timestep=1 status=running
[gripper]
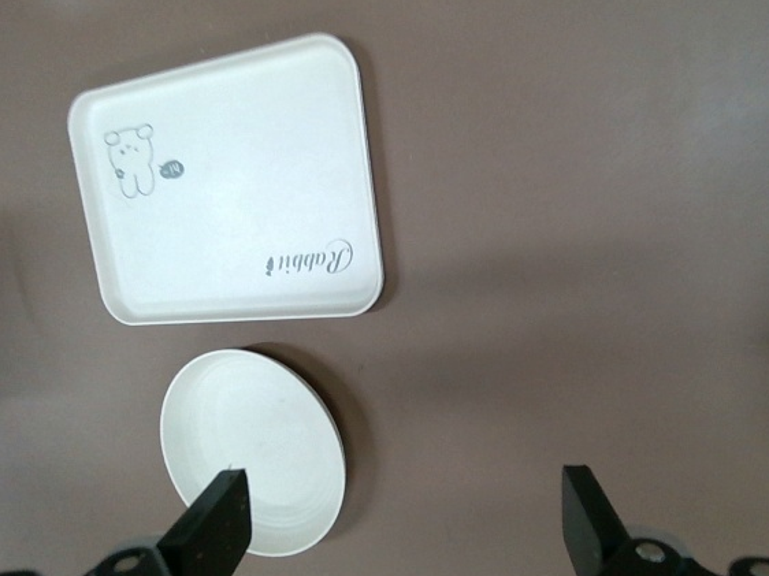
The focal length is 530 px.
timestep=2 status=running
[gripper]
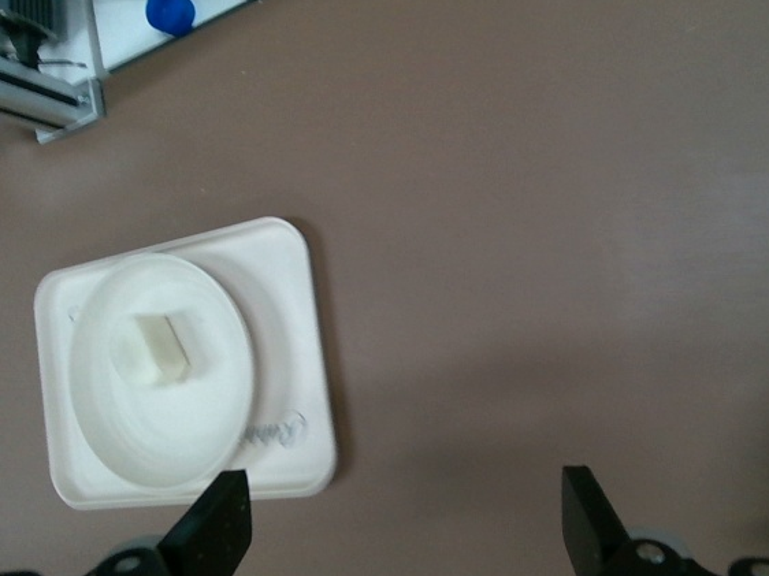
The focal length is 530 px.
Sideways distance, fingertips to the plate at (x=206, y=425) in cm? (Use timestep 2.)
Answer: Left 18.6 cm.
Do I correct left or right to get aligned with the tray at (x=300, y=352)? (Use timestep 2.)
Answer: Left.
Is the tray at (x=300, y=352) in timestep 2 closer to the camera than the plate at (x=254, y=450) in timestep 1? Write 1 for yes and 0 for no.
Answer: 1
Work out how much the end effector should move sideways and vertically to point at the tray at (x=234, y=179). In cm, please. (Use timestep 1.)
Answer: Left 16.5 cm and up 11.5 cm.
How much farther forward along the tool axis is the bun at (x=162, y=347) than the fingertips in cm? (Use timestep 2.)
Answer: 29.7 cm.
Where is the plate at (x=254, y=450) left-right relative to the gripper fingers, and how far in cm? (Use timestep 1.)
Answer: Left 16.2 cm.
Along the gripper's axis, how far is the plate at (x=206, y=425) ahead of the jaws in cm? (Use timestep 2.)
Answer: 27.7 cm.
